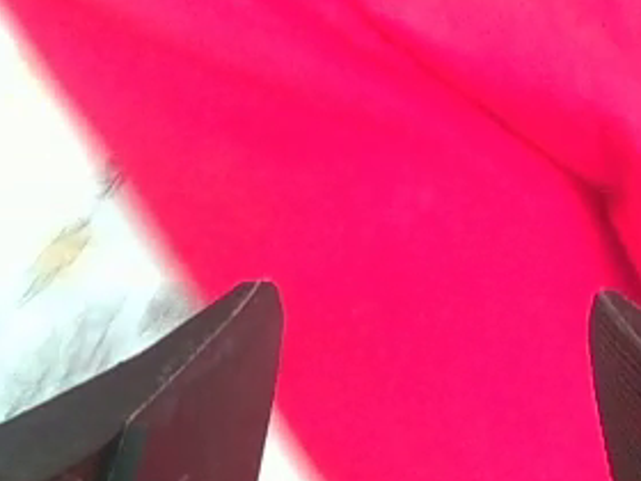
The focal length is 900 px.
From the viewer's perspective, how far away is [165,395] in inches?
3.91

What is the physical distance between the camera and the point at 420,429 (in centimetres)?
22.8

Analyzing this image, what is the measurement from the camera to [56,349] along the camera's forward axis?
0.232m

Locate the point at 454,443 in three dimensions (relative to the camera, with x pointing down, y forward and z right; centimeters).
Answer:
(5.1, 22.9, 3.4)

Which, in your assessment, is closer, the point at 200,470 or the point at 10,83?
the point at 200,470

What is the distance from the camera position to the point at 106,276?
23.2 cm

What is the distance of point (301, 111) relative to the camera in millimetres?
227

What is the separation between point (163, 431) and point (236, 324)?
0.108 ft

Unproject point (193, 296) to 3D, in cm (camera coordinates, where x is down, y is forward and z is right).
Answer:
(1.4, 23.4, -3.1)

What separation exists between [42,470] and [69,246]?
0.519 ft

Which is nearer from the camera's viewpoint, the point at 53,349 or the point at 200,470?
the point at 200,470

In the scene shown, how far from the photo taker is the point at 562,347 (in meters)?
0.232

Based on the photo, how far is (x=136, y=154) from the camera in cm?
22.8

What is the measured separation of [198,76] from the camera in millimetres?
225

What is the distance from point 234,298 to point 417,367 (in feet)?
0.325

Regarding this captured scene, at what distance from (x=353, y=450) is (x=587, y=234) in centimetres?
8.3

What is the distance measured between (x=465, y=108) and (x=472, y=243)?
3.5cm

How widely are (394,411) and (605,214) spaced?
0.077 metres

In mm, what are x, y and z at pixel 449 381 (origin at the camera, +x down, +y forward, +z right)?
(36, 228, 33)

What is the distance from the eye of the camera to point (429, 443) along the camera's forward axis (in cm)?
22.8
